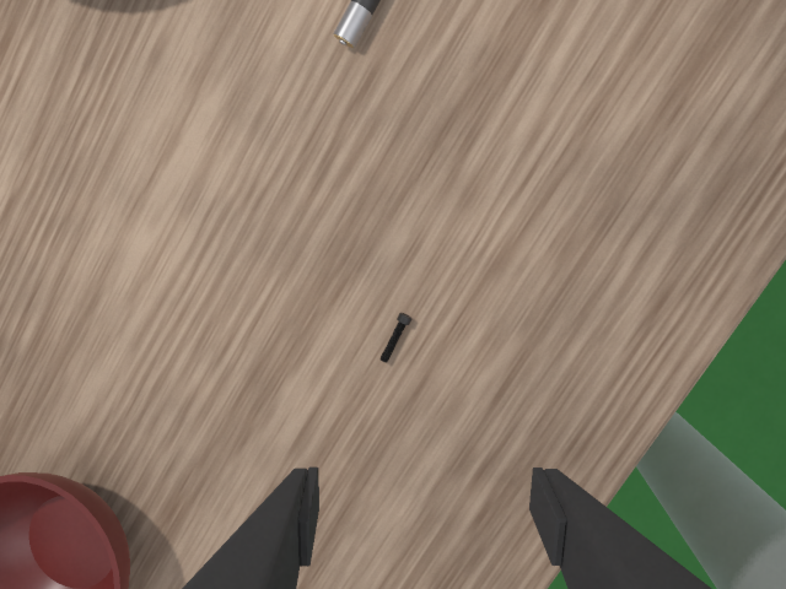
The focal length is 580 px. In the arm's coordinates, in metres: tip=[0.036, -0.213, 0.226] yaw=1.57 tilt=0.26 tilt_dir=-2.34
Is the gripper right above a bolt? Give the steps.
Bolt: pixel (396, 335)
Going straight down, the gripper lands at: (459, 354)
Error right in the picture ≈ -0.028 m
Error up in the picture ≈ 0.009 m
Picture right, in the arm's axes = (cos(yaw), sin(yaw)) = (cos(1.57), sin(1.57)) = (0.001, 1.000)
Picture up, in the arm's axes = (-sin(yaw), cos(yaw)) = (-1.000, 0.001)
Move = error right * picture right + error up * picture up = -0.028 * (0.001, 1.000) + 0.009 * (-1.000, 0.001) = (-0.009, -0.028) m
Target = tip + move = (0.036, -0.213) + (-0.009, -0.028) = (0.027, -0.241) m
Distance to move = sqrt((-0.009)^2 + (-0.028)^2) = 0.029 m
Lined up (within 0.02 m)? 0.029 >= 0.02, so no
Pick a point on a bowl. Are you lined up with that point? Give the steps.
Bowl: pixel (59, 535)
Going straight down, the gripper lands at: (459, 354)
Error right in the picture ≈ -0.199 m
Error up in the picture ≈ -0.100 m
Picture right, in the arm's axes = (cos(yaw), sin(yaw)) = (cos(1.57), sin(1.57)) = (0.001, 1.000)
Picture up, in the arm's axes = (-sin(yaw), cos(yaw)) = (-1.000, 0.001)
Move = error right * picture right + error up * picture up = -0.199 * (0.001, 1.000) + (-0.100) * (-1.000, 0.001) = (0.100, -0.199) m
Target = tip + move = (0.036, -0.213) + (0.100, -0.199) = (0.136, -0.412) m
Distance to move = sqrt(0.100^2 + (-0.199)^2) = 0.223 m
Lined up (within 0.02 m)? 0.223 >= 0.02, so no
